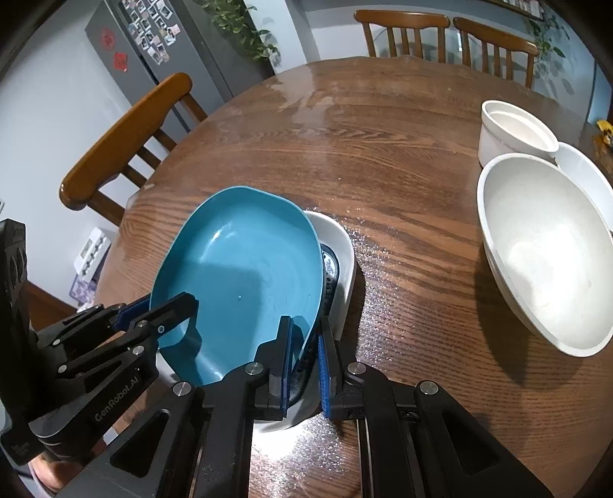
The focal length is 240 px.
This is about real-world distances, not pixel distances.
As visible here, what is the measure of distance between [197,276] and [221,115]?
1.340 feet

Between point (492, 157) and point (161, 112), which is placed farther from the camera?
point (161, 112)

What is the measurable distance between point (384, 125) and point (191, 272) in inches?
10.40

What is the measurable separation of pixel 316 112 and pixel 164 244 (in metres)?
0.274

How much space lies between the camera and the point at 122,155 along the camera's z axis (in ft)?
1.200

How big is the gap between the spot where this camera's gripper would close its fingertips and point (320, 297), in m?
0.027

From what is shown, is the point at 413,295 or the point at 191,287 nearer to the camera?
the point at 413,295

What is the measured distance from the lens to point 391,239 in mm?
168

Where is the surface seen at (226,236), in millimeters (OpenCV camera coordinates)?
(-58, -19, 168)

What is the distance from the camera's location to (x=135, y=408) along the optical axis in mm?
150

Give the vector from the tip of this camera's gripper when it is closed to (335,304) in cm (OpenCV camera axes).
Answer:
(1.8, -1.1, 0.8)

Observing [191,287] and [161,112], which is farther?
[161,112]

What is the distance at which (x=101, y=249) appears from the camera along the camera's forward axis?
1074 millimetres

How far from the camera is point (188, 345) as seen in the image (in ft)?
0.481

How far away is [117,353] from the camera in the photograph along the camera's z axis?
0.289ft

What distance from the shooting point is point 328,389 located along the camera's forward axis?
0.072 metres

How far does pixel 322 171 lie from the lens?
0.737 feet

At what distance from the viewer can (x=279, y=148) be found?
10.50 inches

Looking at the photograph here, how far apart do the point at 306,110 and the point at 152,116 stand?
0.400m

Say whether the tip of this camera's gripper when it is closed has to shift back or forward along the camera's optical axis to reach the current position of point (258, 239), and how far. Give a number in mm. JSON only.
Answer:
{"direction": "forward", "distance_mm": 28}

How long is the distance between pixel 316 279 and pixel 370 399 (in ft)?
0.246

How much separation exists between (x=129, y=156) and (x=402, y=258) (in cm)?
56.5

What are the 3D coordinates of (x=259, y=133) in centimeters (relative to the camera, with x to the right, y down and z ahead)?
(-6.4, -18.6, 30.3)

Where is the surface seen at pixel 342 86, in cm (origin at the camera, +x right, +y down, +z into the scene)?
(6.8, -31.2, 33.0)

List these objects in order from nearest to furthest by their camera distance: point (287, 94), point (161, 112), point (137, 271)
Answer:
1. point (137, 271)
2. point (287, 94)
3. point (161, 112)

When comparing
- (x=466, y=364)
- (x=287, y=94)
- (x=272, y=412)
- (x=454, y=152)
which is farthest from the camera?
(x=287, y=94)

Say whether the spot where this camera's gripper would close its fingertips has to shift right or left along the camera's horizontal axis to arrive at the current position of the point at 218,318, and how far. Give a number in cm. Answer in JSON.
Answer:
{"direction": "left", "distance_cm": 6.0}
